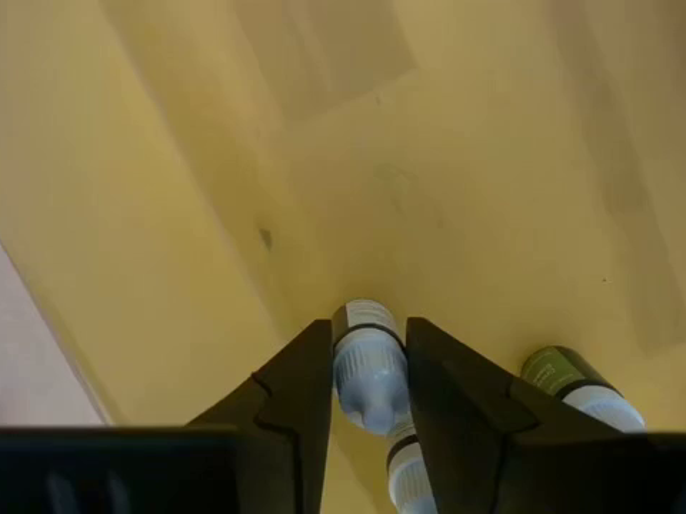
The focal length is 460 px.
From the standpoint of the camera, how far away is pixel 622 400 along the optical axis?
109 millimetres

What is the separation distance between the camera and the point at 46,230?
0.448 feet

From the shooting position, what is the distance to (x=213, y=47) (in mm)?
124

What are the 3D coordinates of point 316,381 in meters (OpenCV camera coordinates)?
(-0.004, 0.021, 0.076)

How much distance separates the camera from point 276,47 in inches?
4.84

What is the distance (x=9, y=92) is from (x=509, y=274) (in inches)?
5.96

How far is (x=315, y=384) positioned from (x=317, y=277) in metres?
0.062

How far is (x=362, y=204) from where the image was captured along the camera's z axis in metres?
0.130

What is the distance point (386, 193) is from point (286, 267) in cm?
3.6

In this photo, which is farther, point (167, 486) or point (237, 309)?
point (237, 309)

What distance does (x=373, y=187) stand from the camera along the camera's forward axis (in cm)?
12.9

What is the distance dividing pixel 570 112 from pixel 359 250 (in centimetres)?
6.7

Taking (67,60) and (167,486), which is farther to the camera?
(67,60)

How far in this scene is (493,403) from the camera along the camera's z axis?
0.220 ft

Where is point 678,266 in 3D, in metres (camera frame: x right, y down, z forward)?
(0.093, 0.003, 0.129)

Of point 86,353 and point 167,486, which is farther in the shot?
point 86,353

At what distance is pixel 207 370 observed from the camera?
0.469ft

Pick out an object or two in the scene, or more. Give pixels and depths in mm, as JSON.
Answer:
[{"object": "yellow tray", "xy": [199, 157], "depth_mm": 130}]
